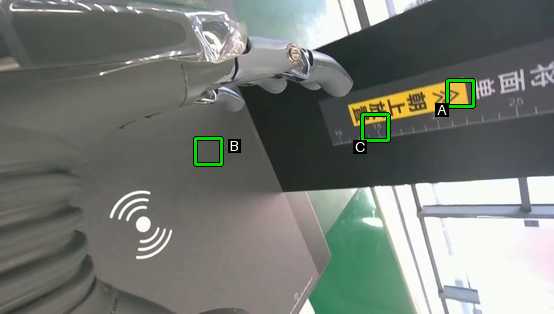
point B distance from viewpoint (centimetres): 24
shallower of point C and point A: point A
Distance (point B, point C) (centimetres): 14
